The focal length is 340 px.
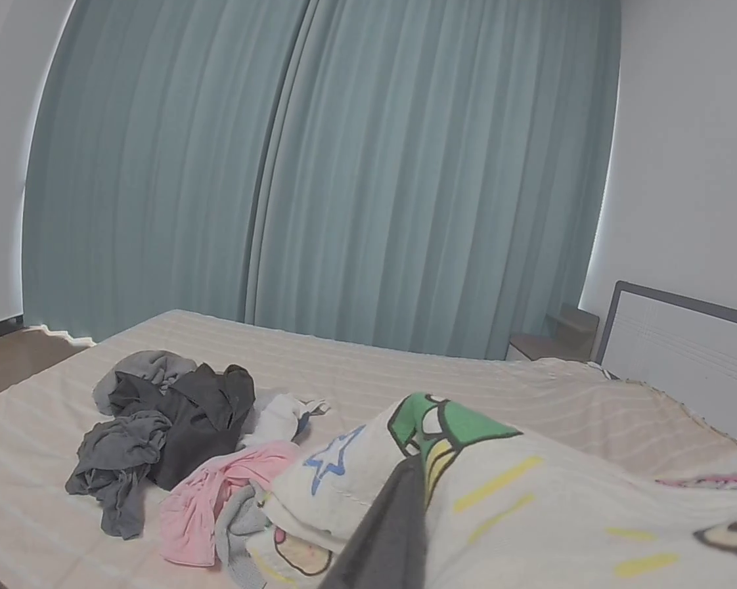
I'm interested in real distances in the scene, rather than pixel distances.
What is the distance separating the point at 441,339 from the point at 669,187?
4.241 feet

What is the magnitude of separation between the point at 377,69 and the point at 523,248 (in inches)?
45.70

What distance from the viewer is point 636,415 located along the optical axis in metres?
0.753

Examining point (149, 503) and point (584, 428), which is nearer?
point (149, 503)

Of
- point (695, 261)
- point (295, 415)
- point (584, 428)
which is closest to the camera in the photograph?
point (295, 415)

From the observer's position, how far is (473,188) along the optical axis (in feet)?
4.999

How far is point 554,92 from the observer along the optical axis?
1.438 metres

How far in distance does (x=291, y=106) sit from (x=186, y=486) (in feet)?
5.051

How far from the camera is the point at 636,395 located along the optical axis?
0.880 metres

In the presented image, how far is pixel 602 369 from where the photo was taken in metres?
1.338

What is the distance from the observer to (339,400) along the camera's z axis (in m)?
0.921

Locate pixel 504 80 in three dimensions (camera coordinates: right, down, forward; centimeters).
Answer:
(65.2, -109.2, 144.1)

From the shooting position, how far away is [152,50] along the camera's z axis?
1.426 m

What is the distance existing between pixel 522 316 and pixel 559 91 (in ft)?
4.139

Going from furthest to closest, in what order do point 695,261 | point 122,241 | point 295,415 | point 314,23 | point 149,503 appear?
point 122,241, point 314,23, point 695,261, point 295,415, point 149,503

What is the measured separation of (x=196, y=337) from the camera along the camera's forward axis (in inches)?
46.09

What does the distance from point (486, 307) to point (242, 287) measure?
4.000 ft

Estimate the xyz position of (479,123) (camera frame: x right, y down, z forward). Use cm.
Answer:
(51.6, -83.5, 147.6)

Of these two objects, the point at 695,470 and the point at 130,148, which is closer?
the point at 695,470

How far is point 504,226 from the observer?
5.150ft

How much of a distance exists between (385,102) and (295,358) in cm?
120.7

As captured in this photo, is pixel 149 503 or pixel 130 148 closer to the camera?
pixel 149 503

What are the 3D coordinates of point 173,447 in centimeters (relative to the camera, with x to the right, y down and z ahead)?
(-32.3, 24.5, 50.1)
